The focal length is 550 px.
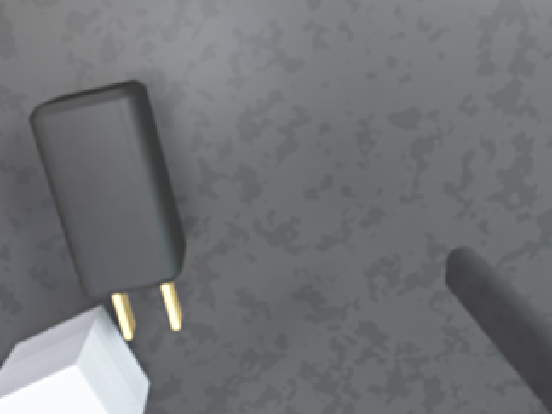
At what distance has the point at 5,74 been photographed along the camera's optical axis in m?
0.132

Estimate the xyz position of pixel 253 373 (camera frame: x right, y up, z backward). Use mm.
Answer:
(-7, -48, -167)

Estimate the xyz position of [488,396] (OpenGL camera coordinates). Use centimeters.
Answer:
(6.2, -5.5, -17.6)

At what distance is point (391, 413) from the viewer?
0.575ft

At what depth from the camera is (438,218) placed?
156 millimetres

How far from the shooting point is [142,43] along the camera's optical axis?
0.133 m

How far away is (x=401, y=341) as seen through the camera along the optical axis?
16.8cm

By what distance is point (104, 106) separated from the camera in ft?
0.375

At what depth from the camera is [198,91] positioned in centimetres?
13.8

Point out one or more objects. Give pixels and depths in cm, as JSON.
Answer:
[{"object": "plug", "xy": [113, 193], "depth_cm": 12.1}, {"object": "block", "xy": [65, 404], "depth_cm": 13.2}]

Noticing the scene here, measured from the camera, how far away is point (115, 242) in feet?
0.409
